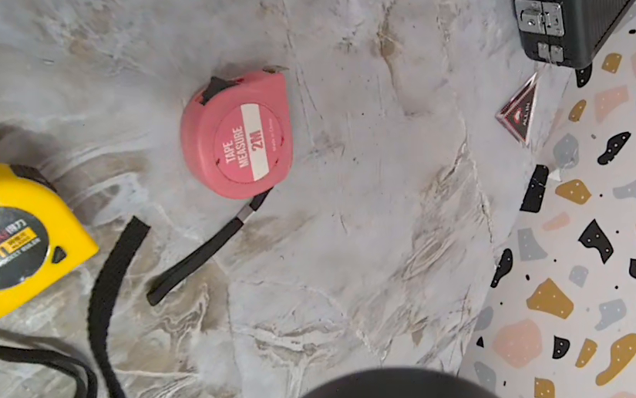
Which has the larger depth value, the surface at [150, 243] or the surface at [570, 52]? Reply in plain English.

In this photo, of the surface at [150, 243] and the surface at [570, 52], the more distant one is the surface at [570, 52].

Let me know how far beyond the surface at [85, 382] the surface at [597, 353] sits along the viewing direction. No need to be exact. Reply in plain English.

Subtracting the depth of the surface at [85, 382] from that of the surface at [597, 353] gives 23 cm.

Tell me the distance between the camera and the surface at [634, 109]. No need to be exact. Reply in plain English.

The estimated depth of the surface at [634, 109] from the camera is 53 cm.

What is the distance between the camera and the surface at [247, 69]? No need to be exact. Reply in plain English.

The surface at [247, 69] sits 30 cm from the camera.

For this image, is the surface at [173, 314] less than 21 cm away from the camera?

No

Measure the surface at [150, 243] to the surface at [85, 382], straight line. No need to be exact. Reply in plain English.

The straight-line distance between the surface at [150, 243] and the surface at [85, 382] is 8 cm.

